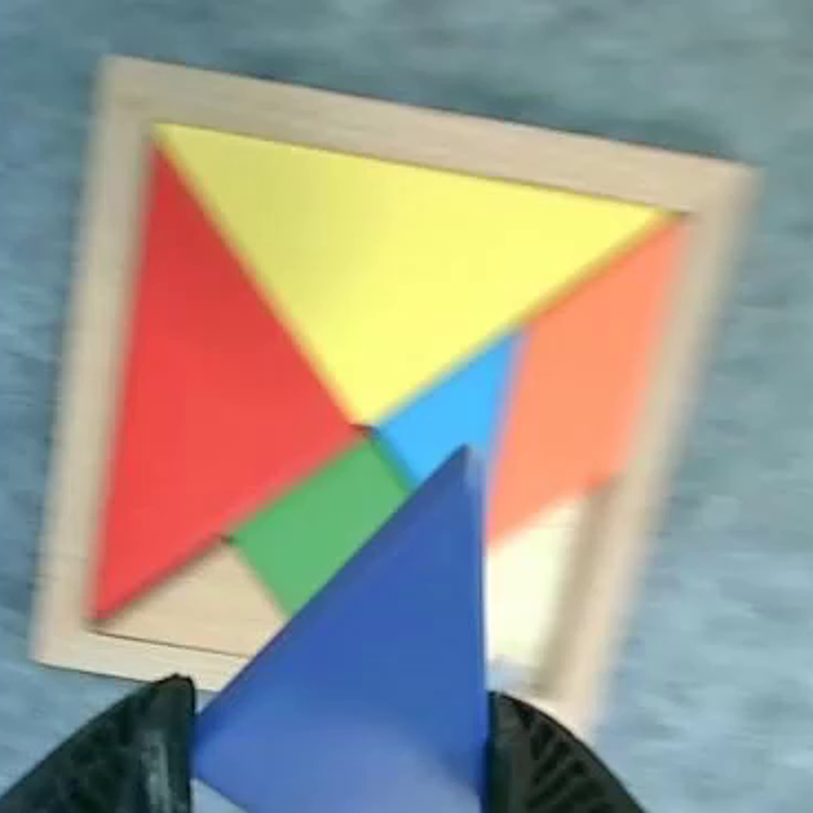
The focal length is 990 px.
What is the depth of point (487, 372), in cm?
19.6
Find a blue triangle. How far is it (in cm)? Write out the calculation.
Position in the image: (456, 414)
Endpoints: (446, 377), (493, 444)
Apparent size = sqrt((493 - 446)^2 + (444 - 377)^2) = 82 px
Physical size ≈ 1.7 cm
Distance = focal length * physical size / apparent size = 990 * 1.7 / 82 = 20.5 cm
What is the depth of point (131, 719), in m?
0.112
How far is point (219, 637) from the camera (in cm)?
21.4
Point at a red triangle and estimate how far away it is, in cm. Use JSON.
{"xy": [230, 418], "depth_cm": 20.0}
